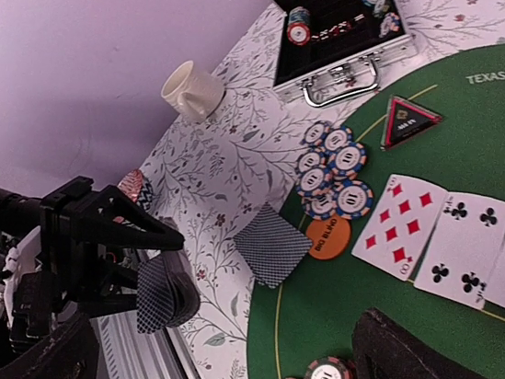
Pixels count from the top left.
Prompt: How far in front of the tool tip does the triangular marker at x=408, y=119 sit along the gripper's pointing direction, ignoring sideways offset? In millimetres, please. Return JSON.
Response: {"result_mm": 204}

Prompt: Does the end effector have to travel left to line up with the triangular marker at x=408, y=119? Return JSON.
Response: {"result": false}

